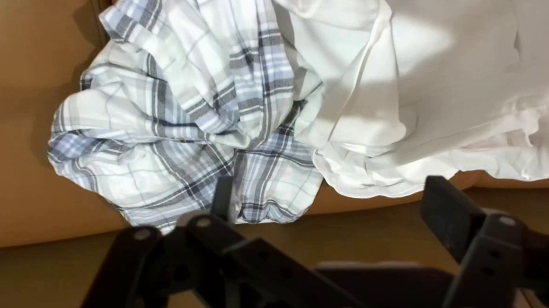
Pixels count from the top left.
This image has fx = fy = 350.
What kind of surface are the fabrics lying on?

They are lying on a smooth brown surface that looks like a leather seat or sofa.

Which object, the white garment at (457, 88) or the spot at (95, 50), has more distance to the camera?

the spot at (95, 50)

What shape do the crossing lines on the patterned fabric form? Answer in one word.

Squares

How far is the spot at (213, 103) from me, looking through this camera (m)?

around 0.288 m

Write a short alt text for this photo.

A black gripper is above a crumpled plaid cloth and a plain white one on a brown surface.

